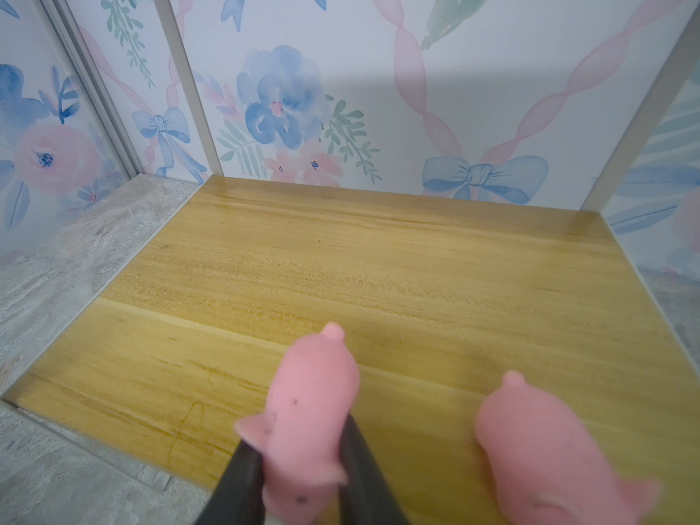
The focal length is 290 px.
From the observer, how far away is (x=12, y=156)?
41.0cm

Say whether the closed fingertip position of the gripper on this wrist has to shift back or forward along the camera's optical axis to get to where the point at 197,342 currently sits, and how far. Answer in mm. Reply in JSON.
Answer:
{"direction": "forward", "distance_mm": 46}

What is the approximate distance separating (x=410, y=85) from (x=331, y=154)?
0.470 feet

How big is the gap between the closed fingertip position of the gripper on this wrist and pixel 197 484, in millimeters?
48

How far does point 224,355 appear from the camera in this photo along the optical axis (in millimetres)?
135

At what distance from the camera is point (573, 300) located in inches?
6.61

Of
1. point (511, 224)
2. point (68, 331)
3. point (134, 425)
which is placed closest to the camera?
point (134, 425)

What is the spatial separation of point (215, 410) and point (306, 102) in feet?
1.376

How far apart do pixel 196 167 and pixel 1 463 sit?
500 mm

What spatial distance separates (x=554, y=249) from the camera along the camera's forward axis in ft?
0.634

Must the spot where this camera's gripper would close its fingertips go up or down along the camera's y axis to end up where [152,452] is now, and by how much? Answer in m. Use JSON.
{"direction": "down", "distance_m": 0.020}

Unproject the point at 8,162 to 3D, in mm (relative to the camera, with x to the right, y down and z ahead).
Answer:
(-573, -159, 406)

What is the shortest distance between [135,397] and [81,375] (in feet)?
0.111

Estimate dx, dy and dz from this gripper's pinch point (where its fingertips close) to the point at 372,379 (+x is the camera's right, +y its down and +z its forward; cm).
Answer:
(2.6, -0.2, 3.9)

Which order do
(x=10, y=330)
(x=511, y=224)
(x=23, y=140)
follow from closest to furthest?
(x=511, y=224)
(x=10, y=330)
(x=23, y=140)

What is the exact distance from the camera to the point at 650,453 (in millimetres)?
122

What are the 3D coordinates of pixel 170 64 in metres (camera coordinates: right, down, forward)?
(-0.299, -0.309, 0.448)

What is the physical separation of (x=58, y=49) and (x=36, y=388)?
0.642 m

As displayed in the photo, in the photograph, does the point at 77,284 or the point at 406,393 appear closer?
the point at 406,393

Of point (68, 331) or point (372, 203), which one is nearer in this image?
point (68, 331)

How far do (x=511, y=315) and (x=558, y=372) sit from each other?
29mm

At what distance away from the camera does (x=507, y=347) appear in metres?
0.147

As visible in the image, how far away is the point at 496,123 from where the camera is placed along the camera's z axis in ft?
1.274

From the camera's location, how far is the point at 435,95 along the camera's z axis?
1.262 ft

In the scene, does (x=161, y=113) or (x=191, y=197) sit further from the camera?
(x=161, y=113)

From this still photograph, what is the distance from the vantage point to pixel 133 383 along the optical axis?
12.2 centimetres

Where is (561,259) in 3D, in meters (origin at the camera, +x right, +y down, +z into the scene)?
(0.116, -0.002, 0.188)
